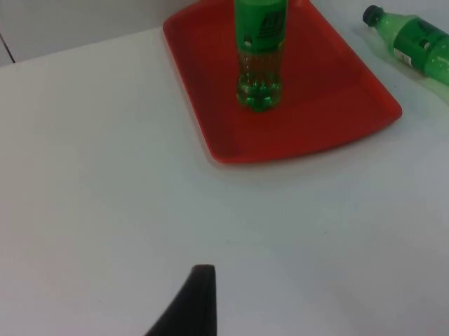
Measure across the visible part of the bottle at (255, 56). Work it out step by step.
True size ≈ 5.4 cm
Edge pixels: (238, 56), (282, 56)
Size in the image = 282 − 238 = 44 px
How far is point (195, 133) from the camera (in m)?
0.57
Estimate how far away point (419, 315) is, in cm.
40.2
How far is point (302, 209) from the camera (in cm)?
48.4
